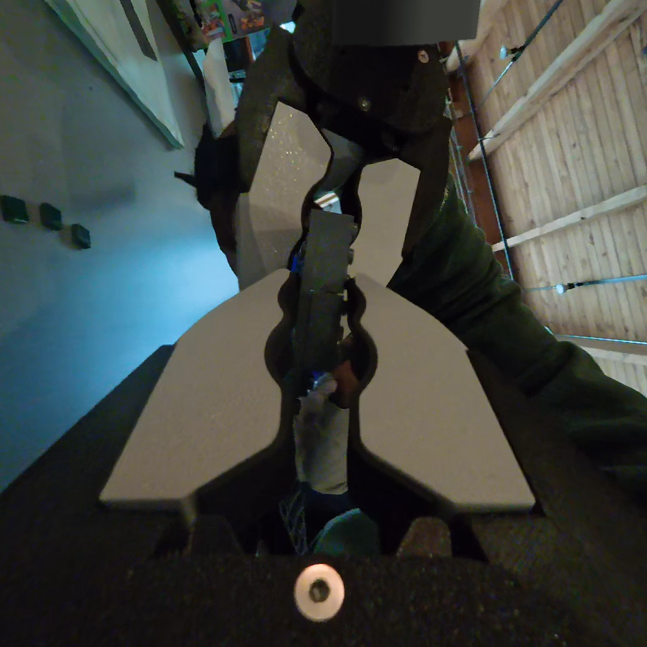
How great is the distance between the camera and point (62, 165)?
17.2cm

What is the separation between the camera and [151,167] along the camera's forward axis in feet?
0.93

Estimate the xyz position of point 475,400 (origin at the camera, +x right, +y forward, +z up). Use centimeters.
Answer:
(3.0, 8.1, -1.5)

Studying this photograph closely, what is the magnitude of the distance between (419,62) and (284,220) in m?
0.10

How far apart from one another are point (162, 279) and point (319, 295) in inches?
6.69

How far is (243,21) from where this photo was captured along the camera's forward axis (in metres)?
0.55

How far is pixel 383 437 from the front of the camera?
7.4cm

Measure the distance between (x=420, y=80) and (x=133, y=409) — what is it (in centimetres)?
17.6

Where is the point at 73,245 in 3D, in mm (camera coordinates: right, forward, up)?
(-101, 168, 32)

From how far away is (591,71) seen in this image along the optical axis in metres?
3.38

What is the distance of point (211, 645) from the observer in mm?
46

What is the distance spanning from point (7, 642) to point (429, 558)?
0.166 ft

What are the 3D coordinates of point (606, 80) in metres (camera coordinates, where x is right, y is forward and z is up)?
(2.289, 3.256, 1.968)

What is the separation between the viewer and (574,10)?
337.4 centimetres

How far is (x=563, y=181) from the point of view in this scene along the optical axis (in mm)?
4093

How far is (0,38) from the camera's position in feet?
0.49

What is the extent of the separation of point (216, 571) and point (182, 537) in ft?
0.05

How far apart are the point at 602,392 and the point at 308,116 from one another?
327mm
